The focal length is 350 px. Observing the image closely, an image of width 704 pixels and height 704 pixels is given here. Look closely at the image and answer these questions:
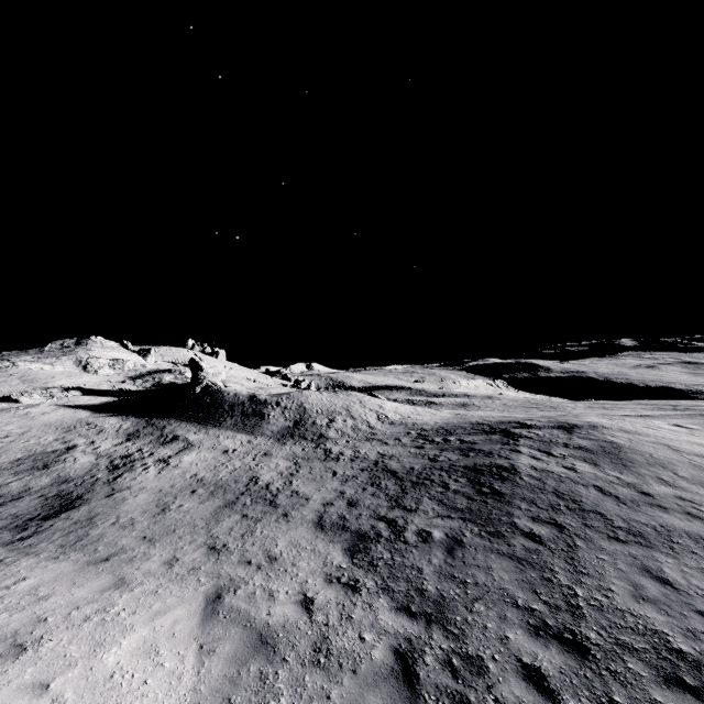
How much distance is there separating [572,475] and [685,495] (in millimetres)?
3008

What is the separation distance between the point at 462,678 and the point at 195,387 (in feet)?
108

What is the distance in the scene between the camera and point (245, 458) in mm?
19750

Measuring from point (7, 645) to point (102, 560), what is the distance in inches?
131

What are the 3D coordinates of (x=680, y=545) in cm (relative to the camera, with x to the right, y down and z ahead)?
(788, 463, 845)

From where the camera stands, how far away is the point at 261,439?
24.1 m

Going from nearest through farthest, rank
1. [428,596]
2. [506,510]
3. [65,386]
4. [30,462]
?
[428,596] < [506,510] < [30,462] < [65,386]

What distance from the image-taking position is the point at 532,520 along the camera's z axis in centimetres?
977

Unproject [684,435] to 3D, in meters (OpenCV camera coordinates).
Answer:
(18.37, 4.59, 19.44)

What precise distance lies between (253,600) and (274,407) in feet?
74.6

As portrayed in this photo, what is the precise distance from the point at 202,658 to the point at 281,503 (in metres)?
6.90

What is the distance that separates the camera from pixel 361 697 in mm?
5152

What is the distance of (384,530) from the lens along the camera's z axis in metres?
10.0

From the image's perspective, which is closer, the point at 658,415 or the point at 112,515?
the point at 112,515

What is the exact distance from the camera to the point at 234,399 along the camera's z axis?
31.5 metres

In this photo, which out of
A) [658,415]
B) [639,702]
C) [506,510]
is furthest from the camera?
[658,415]

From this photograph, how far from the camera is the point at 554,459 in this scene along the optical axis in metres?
14.6

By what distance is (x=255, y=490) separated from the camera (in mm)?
14586

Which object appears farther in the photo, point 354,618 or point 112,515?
point 112,515

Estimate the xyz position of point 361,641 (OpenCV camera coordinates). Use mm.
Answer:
(163, 5053, 6137)

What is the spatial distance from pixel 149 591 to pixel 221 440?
16563mm

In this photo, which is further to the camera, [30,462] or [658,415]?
[658,415]

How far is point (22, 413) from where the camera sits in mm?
28266
